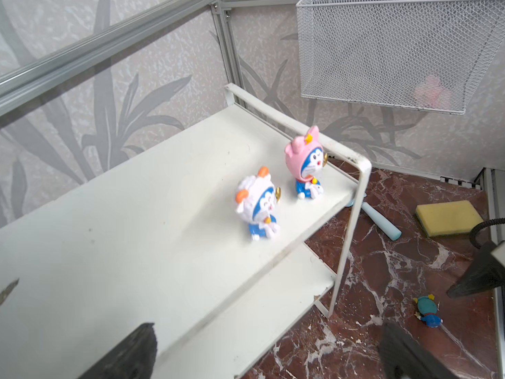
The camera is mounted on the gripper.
If you swept your eyes up from the bottom edge of the picture, which of the teal-hatted figurine or the yellow sponge would you come to first?

The teal-hatted figurine.

If I add a logo on one half, which half makes it overlap the yellow sponge, left or right?

Right.

Which border of the frame, left or right, lies nearest the yellow sponge?

Right.

Using screen coordinates where y increases downward, is the dy needed to move a cursor from the teal-hatted figurine to the yellow sponge negative or positive?

Negative.

